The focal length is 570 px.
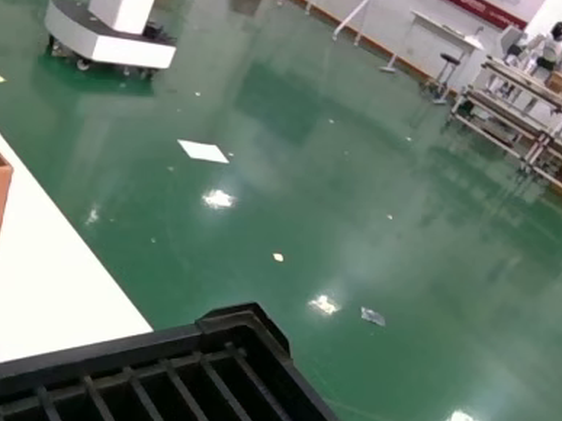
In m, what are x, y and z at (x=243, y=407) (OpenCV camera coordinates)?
(-0.037, 0.190, 0.538)

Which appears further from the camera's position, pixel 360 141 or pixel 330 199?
pixel 360 141

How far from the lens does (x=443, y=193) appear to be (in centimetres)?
428.9

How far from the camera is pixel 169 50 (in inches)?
136.91

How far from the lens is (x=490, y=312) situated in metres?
2.970

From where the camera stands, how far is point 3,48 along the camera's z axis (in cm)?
304.1

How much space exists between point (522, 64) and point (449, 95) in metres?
0.849

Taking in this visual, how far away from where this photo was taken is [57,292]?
70.0 cm

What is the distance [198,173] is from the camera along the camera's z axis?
2.812 meters

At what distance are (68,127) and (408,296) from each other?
1785 millimetres

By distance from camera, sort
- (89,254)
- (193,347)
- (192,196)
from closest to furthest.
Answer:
(193,347) < (89,254) < (192,196)

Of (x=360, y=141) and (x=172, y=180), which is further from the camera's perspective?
(x=360, y=141)

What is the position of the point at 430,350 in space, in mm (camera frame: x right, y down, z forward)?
(632, 597, 2416)

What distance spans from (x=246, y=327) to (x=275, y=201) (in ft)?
7.797

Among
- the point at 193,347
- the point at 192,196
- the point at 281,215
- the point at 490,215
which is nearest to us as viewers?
the point at 193,347

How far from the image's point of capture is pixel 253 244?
2484mm

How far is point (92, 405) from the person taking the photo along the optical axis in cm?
43.9

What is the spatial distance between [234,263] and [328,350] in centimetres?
51.5

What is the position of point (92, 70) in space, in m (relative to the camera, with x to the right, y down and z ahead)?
(-1.103, -0.815, 3.313)

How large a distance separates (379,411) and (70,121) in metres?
1.902

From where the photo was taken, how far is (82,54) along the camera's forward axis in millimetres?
3059

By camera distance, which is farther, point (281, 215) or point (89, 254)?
point (281, 215)

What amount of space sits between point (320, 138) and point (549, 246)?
6.398 ft
